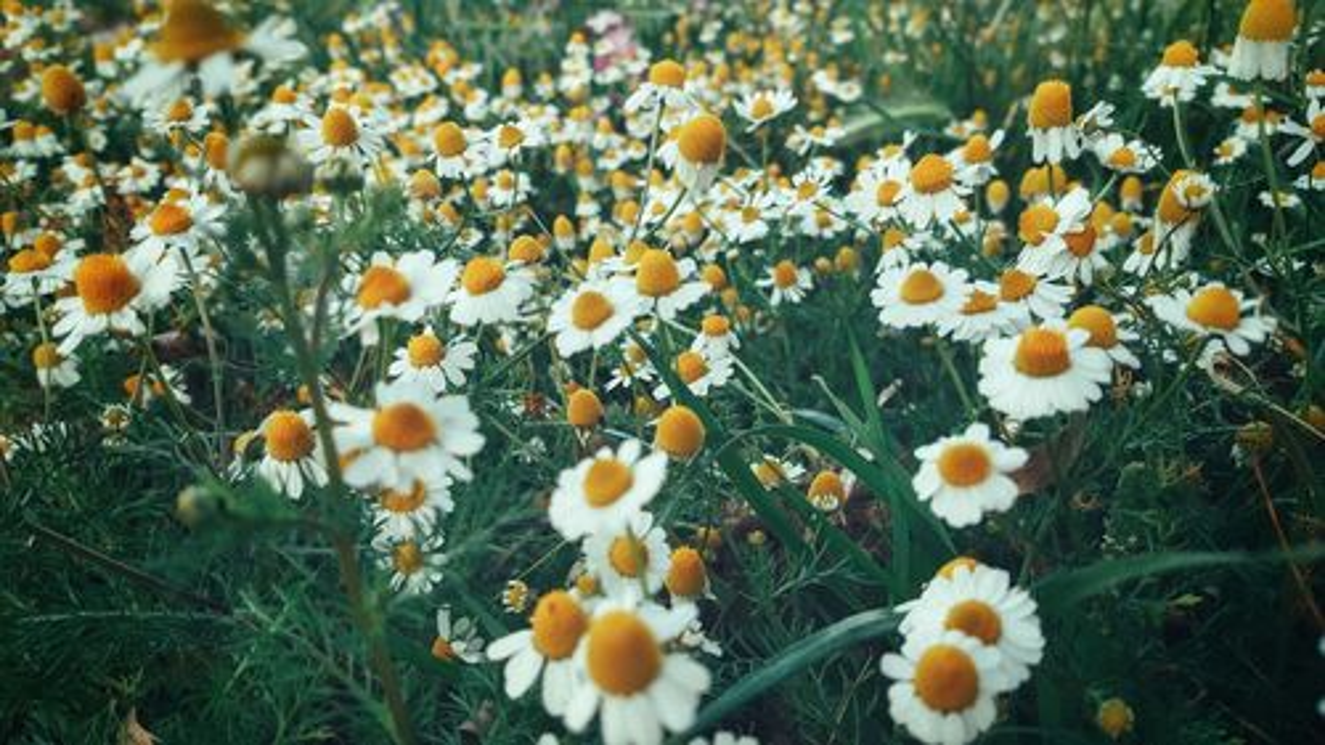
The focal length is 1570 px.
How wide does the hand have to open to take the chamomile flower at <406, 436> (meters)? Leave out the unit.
0.017
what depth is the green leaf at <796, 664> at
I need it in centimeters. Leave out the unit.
19.4
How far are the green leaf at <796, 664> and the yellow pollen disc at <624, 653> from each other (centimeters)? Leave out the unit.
3.2
